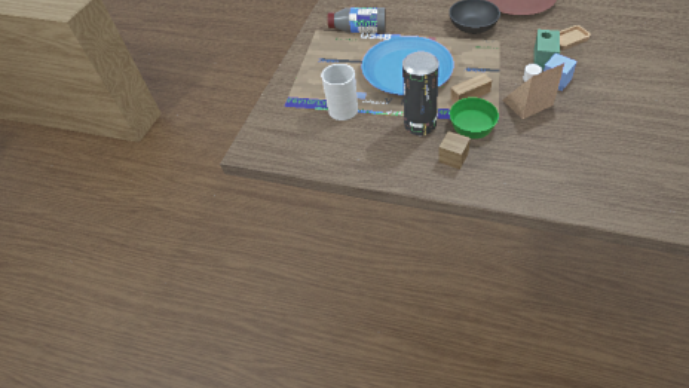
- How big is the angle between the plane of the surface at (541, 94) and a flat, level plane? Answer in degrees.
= 90
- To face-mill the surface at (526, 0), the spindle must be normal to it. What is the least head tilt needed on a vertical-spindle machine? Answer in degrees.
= 2
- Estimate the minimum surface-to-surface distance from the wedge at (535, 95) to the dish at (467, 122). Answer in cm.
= 3.9
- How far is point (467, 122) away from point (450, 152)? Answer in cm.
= 9.8
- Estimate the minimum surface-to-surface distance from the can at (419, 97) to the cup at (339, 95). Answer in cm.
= 8.4
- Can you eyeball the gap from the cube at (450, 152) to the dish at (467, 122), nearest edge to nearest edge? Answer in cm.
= 2.1
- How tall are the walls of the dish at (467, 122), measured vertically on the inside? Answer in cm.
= 2.2
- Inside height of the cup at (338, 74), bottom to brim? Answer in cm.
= 7.2
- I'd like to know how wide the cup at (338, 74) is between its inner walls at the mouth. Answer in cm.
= 4.9
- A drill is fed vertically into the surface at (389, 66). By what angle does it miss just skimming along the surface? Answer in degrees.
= 90
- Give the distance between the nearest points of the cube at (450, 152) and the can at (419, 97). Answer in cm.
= 3.6
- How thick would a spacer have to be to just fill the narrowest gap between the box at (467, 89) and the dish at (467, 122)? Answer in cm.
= 0.9
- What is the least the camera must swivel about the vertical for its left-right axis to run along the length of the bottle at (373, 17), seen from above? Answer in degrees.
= 6
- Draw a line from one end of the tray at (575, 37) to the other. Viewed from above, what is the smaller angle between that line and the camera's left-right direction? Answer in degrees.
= 24
